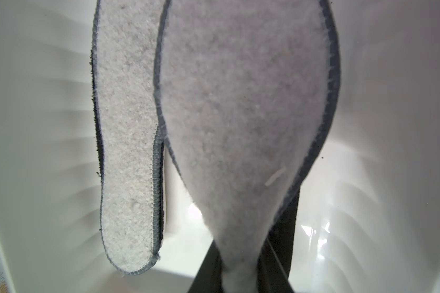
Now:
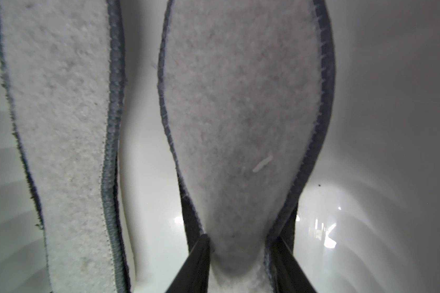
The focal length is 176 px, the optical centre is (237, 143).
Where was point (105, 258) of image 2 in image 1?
[148, 201]
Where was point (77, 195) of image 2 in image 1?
[135, 147]
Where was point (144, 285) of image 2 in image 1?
[171, 235]
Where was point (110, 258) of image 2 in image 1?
[151, 202]
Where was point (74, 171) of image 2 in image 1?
[136, 128]
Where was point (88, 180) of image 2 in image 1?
[144, 136]
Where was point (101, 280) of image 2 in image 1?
[142, 219]
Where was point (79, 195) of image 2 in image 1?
[136, 147]
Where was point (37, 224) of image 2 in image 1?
[98, 171]
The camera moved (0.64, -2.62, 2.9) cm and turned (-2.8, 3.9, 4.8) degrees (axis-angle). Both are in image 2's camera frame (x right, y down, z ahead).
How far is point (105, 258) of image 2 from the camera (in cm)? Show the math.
Same point in image 1: (148, 201)
Lens distortion: small, but non-square pixels can throw off triangulation
Depth by eye ≈ 11.8 cm
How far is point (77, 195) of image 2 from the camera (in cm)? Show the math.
Same point in image 1: (135, 147)
Lens distortion: small
With the camera's turn undone = (135, 147) rotated by (2.8, -3.9, -4.8) degrees = (119, 148)
Disparity in y = 148 - 195 = -47 px
Pixels from centre = 148 - 143 = 5 px
Depth = (focal length · move down - pixels from centre · move ahead) / disparity = (176 · (-2.62) - 5 · 2.9) / (-47) = (-461.12 - 14.5) / (-47) = -475.62 / (-47) = 10.1 cm
